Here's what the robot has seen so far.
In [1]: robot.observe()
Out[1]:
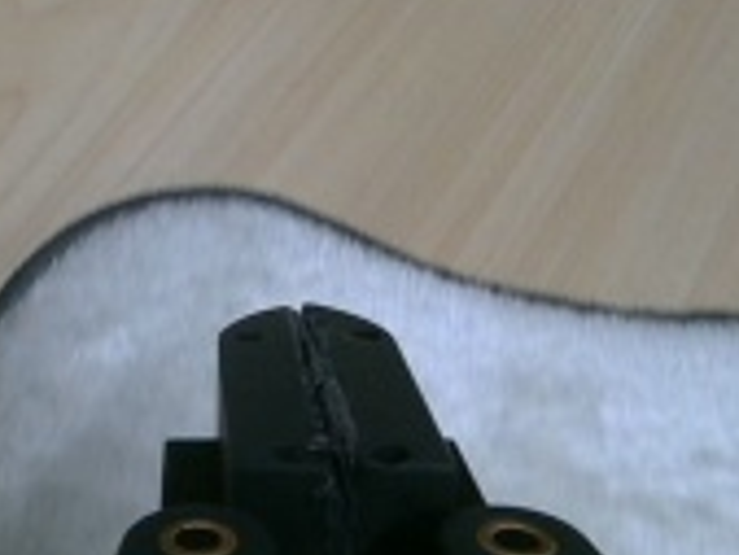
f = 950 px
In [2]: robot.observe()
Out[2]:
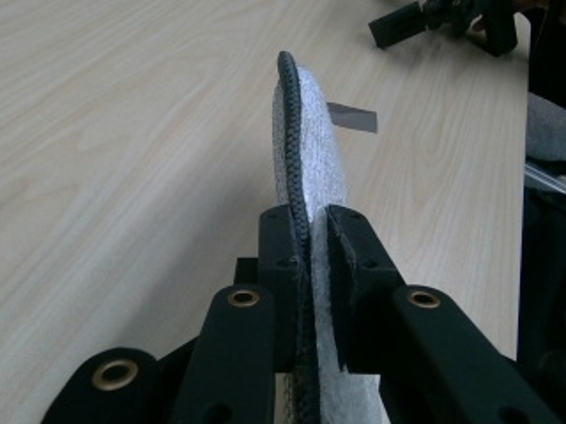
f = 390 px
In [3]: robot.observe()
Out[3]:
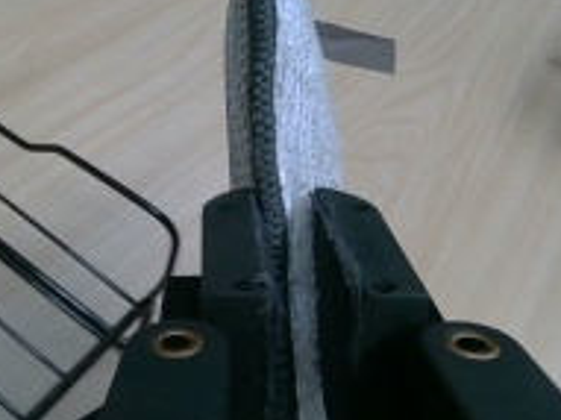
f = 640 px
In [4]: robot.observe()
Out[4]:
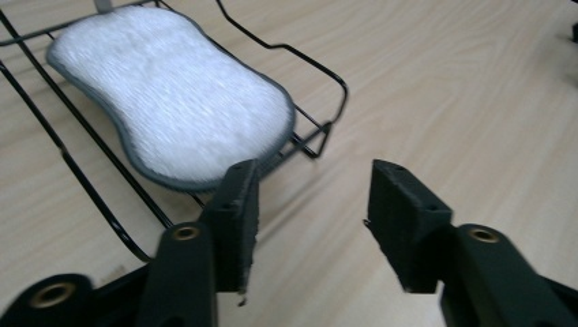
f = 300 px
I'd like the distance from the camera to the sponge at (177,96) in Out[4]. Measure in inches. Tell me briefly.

Maybe 6.7 inches.

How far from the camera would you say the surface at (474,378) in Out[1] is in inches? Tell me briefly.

6.8 inches, roughly.

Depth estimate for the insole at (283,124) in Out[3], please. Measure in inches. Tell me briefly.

Roughly 4.5 inches from the viewpoint.

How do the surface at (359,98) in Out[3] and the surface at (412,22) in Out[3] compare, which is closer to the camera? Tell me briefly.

The surface at (359,98) in Out[3] is closer to the camera.

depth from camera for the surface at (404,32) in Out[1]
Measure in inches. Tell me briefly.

Somewhere near 8.5 inches.

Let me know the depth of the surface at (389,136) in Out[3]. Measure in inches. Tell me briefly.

I'd estimate 14.7 inches.

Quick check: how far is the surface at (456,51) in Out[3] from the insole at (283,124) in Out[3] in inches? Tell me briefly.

Approximately 14.8 inches.

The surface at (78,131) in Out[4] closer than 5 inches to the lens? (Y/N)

N

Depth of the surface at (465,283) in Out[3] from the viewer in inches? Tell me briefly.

It's 12.5 inches away.

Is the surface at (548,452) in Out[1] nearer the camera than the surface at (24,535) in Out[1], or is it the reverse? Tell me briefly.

Looks like the surface at (24,535) in Out[1].

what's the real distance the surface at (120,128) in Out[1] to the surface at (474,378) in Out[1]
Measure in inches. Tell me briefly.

About 3.2 inches.

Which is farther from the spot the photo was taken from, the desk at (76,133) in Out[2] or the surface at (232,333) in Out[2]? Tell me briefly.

I think the desk at (76,133) in Out[2].

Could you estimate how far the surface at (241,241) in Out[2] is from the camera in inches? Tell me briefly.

Estimated at 7.7 inches.

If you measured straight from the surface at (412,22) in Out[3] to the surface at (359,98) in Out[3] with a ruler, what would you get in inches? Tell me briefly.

About 4.4 inches, straight-line.

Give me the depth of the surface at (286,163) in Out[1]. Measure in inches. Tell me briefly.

Roughly 7.4 inches from the viewpoint.

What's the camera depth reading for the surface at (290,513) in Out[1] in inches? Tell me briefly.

3.1 inches, roughly.

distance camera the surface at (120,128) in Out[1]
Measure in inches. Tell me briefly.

Around 7.2 inches.

